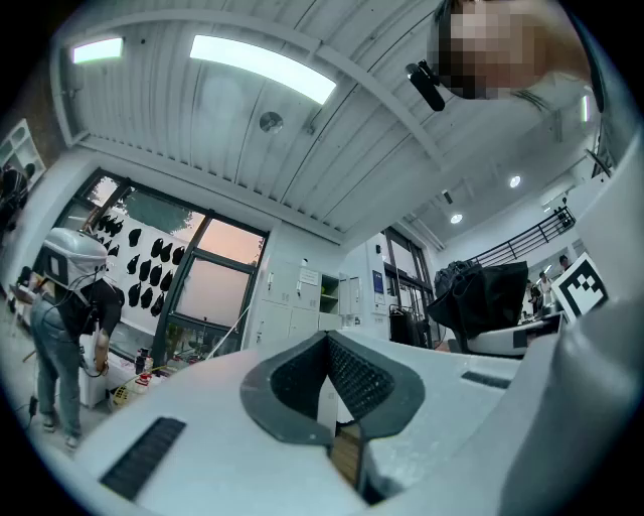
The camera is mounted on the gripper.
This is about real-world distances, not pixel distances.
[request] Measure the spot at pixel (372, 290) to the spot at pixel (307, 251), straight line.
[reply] 145 cm
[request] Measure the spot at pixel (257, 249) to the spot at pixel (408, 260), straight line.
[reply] 488 cm
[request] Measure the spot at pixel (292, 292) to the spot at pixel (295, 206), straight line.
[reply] 144 cm
